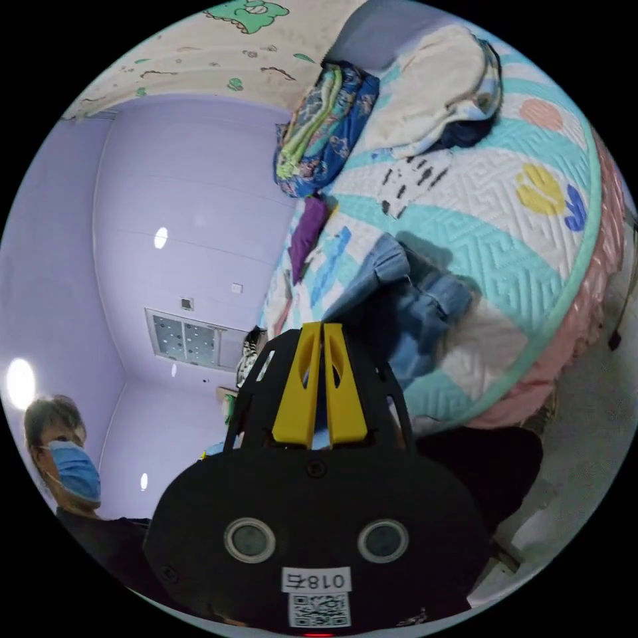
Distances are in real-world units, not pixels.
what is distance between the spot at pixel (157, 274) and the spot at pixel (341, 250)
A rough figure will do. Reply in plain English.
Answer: Estimated: 237 centimeters.
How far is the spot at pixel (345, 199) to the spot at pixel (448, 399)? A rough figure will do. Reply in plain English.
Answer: Just about 65 centimeters.
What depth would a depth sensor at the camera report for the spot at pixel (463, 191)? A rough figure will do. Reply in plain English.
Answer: Estimated at 15 centimeters.
